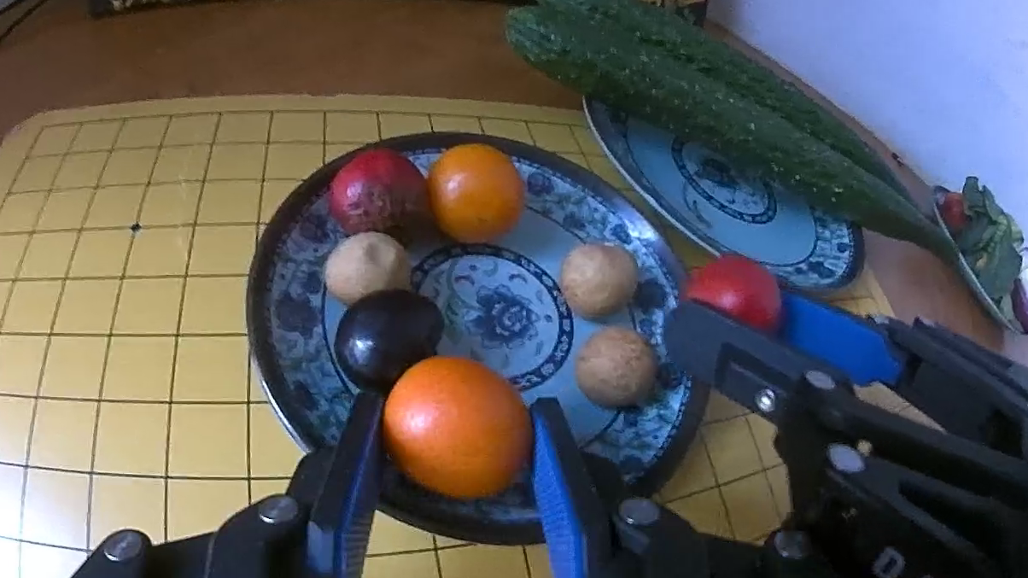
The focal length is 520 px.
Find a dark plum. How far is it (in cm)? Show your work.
Pixel: (389, 338)
Opposite edges: (341, 371), (429, 299)
Size in pixels = √((429 − 341)² + (371 − 299)²) = 114 px
Actual size ≈ 2.7 cm
Depth = focal length × actual size ÷ size in pixels = 520 × 2.7 ÷ 114 = 12.3 cm
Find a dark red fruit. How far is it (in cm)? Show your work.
Pixel: (378, 201)
Opposite edges: (330, 195), (425, 183)
Size in pixels = √((425 − 330)² + (195 − 183)²) = 96 px
Actual size ≈ 2.8 cm
Depth = focal length × actual size ÷ size in pixels = 520 × 2.8 ÷ 96 = 15.2 cm
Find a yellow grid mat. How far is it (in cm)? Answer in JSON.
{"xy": [73, 291], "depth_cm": 13.2}
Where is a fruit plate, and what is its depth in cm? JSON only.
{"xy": [287, 376], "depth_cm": 12.1}
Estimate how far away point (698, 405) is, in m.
0.138
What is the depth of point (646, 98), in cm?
19.6
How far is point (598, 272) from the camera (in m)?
0.145
